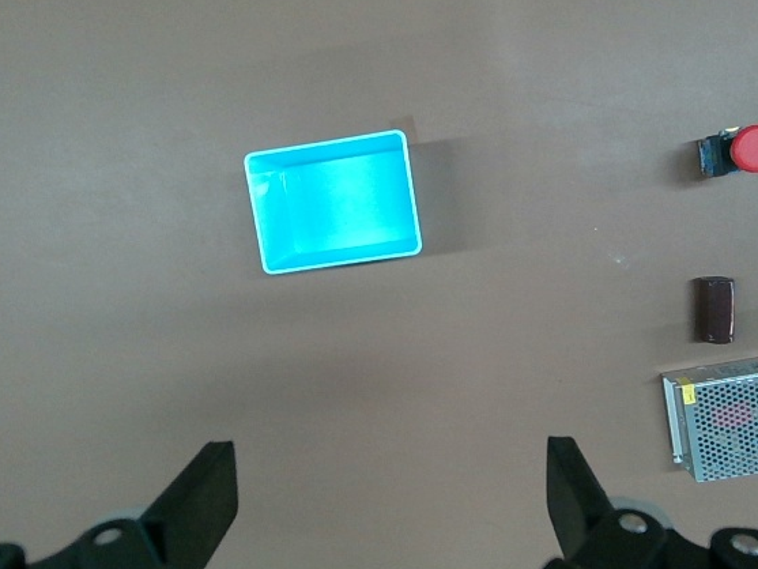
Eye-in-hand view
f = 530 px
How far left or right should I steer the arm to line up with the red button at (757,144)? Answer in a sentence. The lateral shift required before the jaws line up with the red button at (757,144) is 0.282 meters to the right.
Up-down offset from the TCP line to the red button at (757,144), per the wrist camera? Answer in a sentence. The up/down offset of the red button at (757,144) from the tool axis, in the gripper frame, is 0.127 meters up.
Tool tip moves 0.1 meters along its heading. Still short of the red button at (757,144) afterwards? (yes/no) Yes.
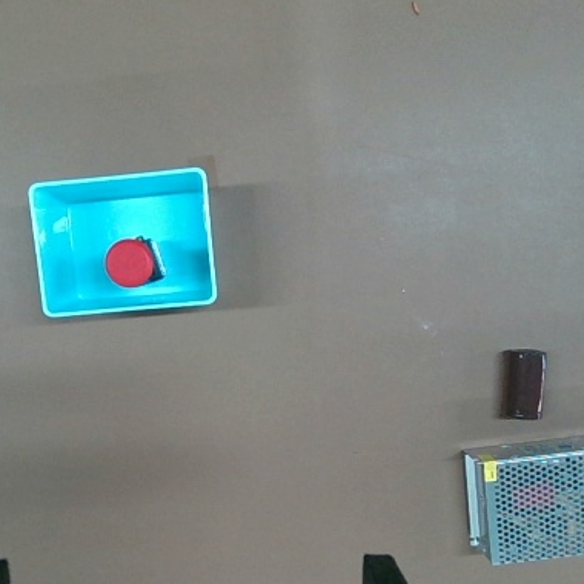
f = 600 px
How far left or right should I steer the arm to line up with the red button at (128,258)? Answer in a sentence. The lateral shift required before the jaws line up with the red button at (128,258) is 0.069 meters to the left.
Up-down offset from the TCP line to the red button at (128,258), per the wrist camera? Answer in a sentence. The up/down offset of the red button at (128,258) from the tool axis, in the gripper frame, is 0.104 meters up.
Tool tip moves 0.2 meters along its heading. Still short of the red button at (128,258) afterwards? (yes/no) Yes.
